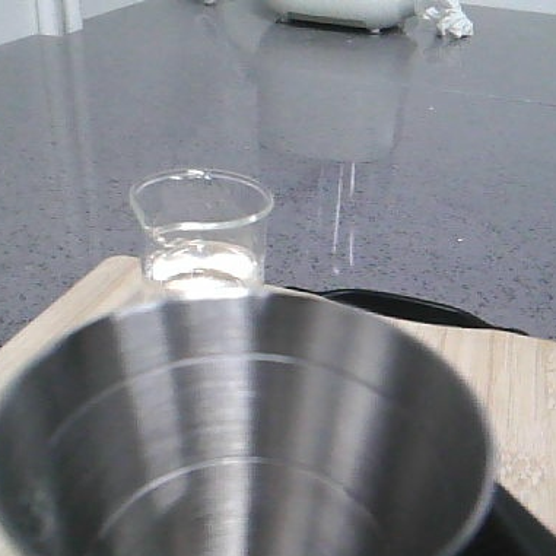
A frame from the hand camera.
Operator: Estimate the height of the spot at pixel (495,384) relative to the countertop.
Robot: About 18 mm.
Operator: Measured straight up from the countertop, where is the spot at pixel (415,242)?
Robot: About 0 mm.
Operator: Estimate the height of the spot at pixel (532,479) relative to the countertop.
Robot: About 19 mm.
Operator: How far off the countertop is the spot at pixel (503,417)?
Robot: About 19 mm.
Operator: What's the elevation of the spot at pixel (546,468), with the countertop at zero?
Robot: About 19 mm.
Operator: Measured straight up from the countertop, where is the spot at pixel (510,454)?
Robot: About 19 mm.
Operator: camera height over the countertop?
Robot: About 178 mm.
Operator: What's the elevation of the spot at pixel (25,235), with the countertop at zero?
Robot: About 0 mm.
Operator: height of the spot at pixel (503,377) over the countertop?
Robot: About 19 mm.
